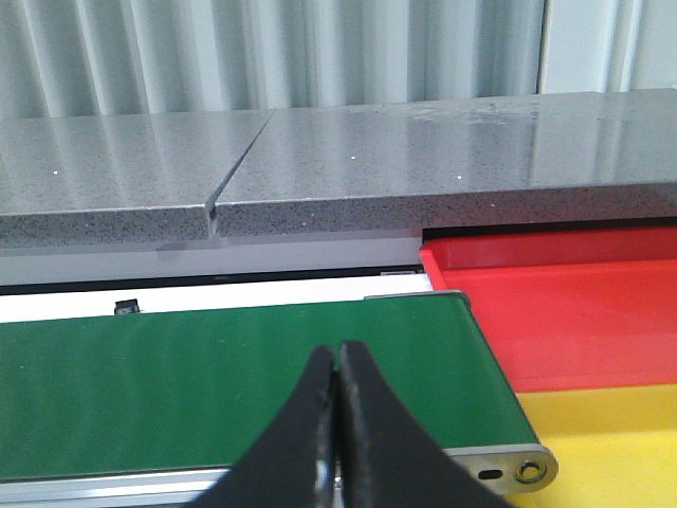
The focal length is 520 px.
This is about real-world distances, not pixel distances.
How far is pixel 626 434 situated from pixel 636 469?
1.08 inches

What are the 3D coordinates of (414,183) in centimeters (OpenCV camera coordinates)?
(8.4, -6.2, 56.1)

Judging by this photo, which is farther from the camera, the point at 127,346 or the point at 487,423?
the point at 127,346

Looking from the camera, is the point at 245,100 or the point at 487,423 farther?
the point at 245,100

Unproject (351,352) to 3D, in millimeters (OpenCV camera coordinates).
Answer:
(3, 23, 107)

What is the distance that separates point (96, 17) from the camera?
3.388 feet

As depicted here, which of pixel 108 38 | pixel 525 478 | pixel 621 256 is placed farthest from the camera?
pixel 108 38

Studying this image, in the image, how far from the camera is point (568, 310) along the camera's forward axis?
0.490m

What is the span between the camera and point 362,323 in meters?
0.362

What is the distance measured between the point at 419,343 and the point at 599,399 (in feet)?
0.405

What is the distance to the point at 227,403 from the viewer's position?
0.295 meters

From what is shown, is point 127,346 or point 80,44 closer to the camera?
point 127,346

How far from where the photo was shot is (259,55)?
1058 mm

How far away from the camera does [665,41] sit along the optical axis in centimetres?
101.0

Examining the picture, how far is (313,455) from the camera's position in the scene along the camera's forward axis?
0.072 meters

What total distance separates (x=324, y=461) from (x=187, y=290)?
1.690 ft

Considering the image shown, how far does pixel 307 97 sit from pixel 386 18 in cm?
22.6

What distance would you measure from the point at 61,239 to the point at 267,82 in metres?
0.636

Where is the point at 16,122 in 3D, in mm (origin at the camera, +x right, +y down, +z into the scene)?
(-644, -240, 1060)

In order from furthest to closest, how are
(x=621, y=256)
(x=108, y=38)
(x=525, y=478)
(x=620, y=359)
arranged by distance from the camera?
(x=108, y=38) → (x=621, y=256) → (x=620, y=359) → (x=525, y=478)

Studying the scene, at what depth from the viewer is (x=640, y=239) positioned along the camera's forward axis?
0.554 metres

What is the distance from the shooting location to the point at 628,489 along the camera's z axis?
30.9cm

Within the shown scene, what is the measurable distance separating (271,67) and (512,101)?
482 mm
